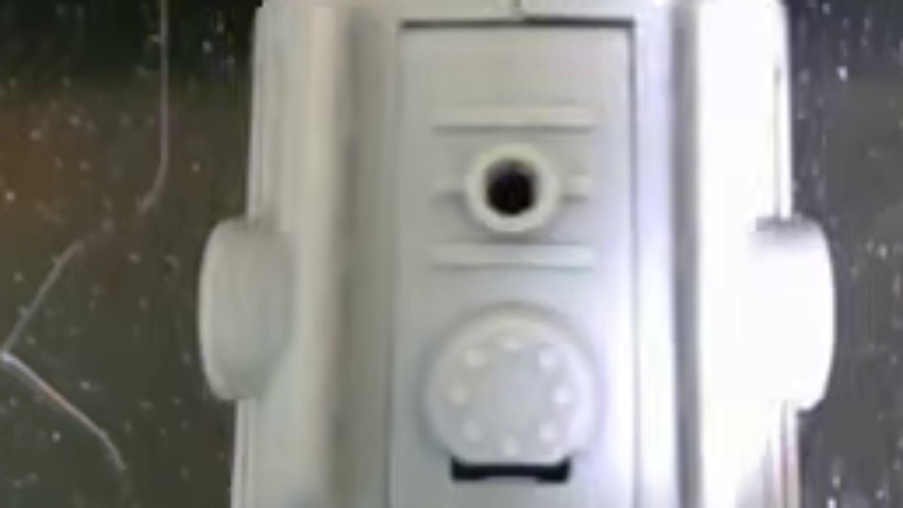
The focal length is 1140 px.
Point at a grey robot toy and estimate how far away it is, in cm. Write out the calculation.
Location: (512, 338)
Edges: (239, 409), (803, 409)
Apparent size = 803 - 239 = 564 px
True size ≈ 4.1 cm
Depth = focal length * true size / apparent size = 1140 * 4.1 / 564 = 8.3 cm
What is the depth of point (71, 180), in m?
0.160
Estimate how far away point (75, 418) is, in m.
0.154
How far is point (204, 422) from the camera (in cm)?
15.2
